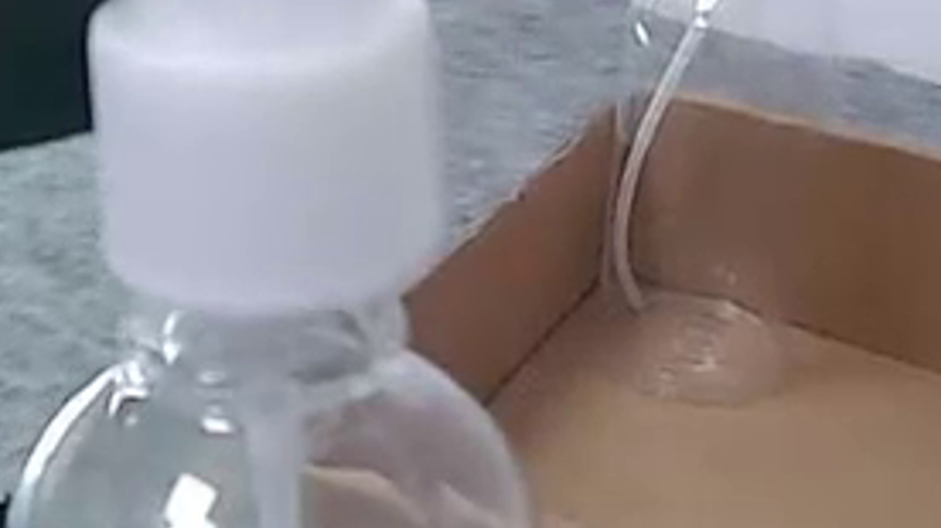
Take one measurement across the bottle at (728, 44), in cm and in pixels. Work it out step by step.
Physical size ~ 4.4 cm
Edge pixels: (627, 36), (831, 53)
Size in pixels = sqrt((831 - 627)**2 + (53 - 36)**2) = 205 px
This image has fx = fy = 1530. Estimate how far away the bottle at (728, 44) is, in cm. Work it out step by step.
Distance from the camera = focal length * physical size / size in pixels = 1530 * 4.4 / 205 = 32.8 cm
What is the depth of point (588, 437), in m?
0.36
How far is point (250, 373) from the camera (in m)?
0.10
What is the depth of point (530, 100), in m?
0.52
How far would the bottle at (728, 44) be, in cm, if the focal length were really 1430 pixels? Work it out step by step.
Distance from the camera = focal length * physical size / size in pixels = 1430 * 4.4 / 205 = 30.7 cm
